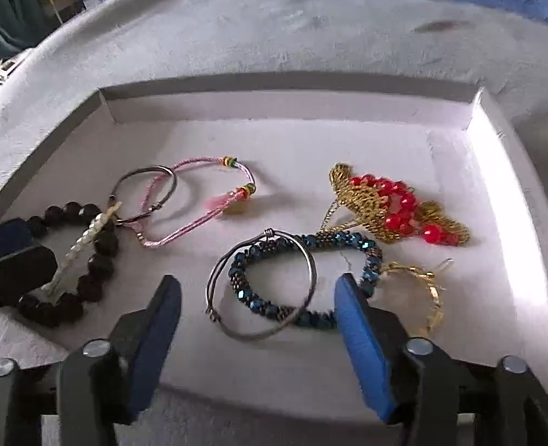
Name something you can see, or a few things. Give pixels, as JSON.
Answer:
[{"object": "blue beaded bracelet", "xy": [303, 273]}]

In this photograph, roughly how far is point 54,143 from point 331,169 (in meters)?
0.196

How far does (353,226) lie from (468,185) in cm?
7.7

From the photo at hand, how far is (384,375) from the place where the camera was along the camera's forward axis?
2.84 inches

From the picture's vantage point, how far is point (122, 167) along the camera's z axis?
0.218m

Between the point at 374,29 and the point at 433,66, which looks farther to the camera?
the point at 374,29

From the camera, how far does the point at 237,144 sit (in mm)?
218

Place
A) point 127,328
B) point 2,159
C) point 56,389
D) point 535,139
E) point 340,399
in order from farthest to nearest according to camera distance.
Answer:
point 2,159 > point 535,139 > point 340,399 > point 127,328 > point 56,389

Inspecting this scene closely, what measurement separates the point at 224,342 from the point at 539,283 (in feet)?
0.443

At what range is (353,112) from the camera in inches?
8.36

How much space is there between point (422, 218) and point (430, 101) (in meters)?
0.089

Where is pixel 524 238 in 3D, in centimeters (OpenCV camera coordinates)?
(11.6, 0.9, 12.5)

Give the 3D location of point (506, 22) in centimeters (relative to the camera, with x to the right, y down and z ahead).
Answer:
(38.6, -31.3, 37.9)

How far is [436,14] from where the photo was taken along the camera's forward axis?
0.384 m

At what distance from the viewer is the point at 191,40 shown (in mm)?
367

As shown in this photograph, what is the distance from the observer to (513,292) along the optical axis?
12.5 cm

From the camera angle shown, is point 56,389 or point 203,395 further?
point 203,395

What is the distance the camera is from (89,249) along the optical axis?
170mm
